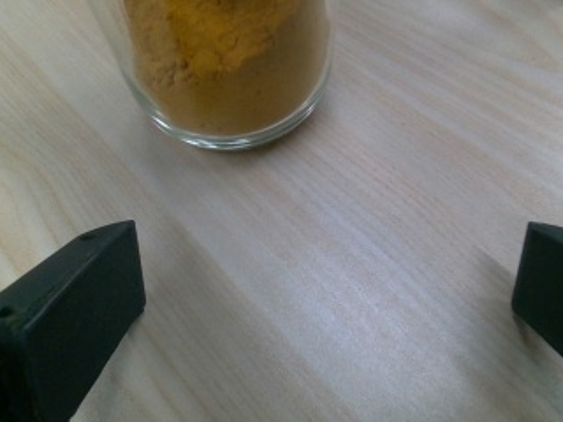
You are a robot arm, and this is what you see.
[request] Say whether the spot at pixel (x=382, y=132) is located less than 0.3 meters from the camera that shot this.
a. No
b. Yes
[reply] b. Yes
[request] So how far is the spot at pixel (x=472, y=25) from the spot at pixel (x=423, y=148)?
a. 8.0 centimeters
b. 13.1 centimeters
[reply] a. 8.0 centimeters
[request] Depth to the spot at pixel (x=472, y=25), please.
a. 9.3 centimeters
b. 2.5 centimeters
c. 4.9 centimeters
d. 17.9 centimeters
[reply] d. 17.9 centimeters
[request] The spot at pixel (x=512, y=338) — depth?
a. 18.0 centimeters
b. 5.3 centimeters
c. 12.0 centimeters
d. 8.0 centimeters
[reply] c. 12.0 centimeters
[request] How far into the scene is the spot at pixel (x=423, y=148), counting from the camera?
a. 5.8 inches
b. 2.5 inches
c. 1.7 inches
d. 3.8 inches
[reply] a. 5.8 inches
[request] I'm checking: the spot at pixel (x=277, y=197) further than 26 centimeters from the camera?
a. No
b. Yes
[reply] a. No
